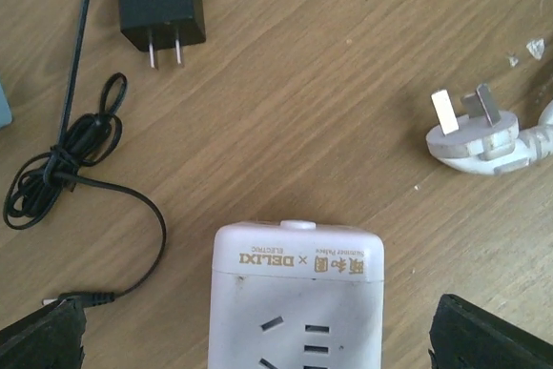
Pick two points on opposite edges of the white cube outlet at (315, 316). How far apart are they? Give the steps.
Actual span ≈ 5.5 cm
Edges: (210, 313), (383, 319)
Apparent span = √((383 − 210)² + (319 − 313)²) = 173 px
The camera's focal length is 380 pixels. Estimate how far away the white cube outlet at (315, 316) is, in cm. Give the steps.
Distance from the camera = focal length × actual span ÷ apparent span = 380 × 5.5 ÷ 173 = 12.1 cm
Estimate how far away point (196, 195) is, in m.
0.181
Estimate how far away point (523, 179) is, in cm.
16.5
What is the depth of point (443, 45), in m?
0.173
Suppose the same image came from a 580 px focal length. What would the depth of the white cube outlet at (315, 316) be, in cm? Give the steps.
Distance from the camera = focal length × actual span ÷ apparent span = 580 × 5.5 ÷ 173 = 18.4 cm
